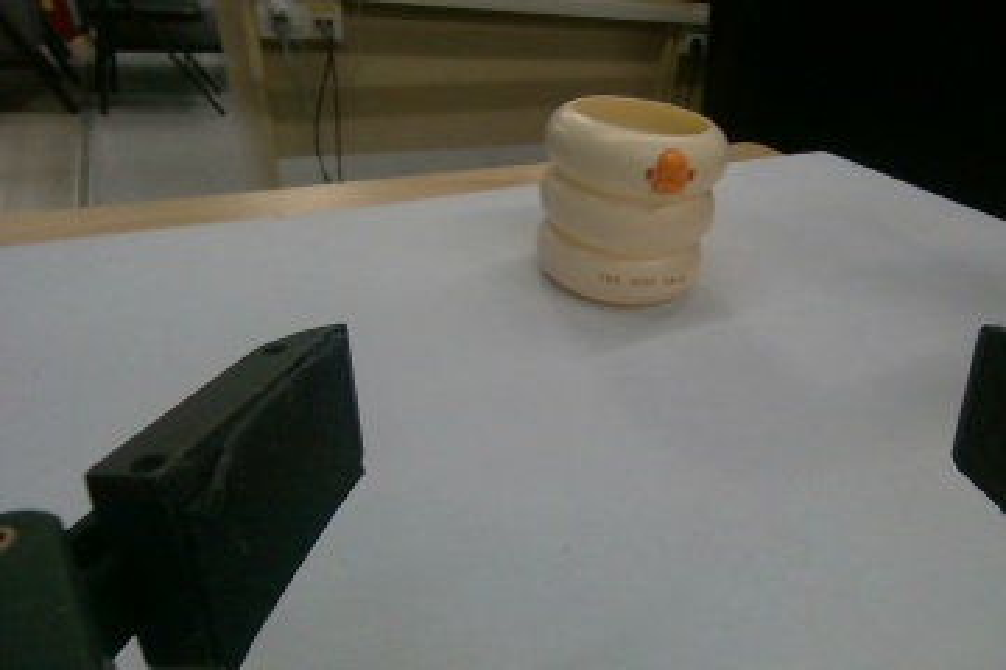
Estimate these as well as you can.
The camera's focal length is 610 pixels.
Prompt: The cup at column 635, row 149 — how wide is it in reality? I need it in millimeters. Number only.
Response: 100

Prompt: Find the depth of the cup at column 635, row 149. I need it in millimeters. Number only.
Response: 302

